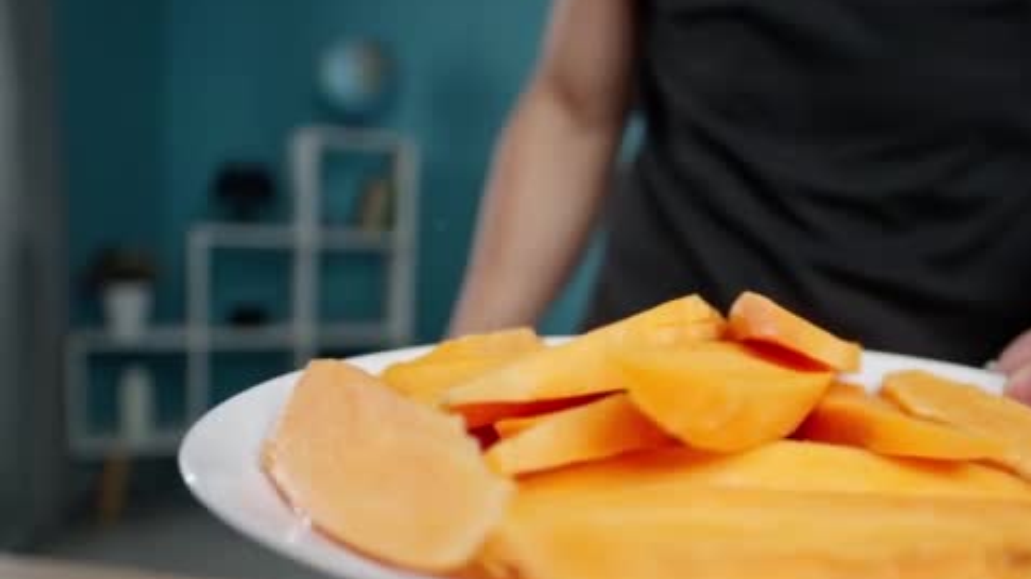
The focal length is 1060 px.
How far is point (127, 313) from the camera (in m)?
2.504
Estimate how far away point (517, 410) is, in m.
0.319
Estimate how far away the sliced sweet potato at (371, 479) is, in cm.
26.9
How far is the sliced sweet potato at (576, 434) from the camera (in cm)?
28.5
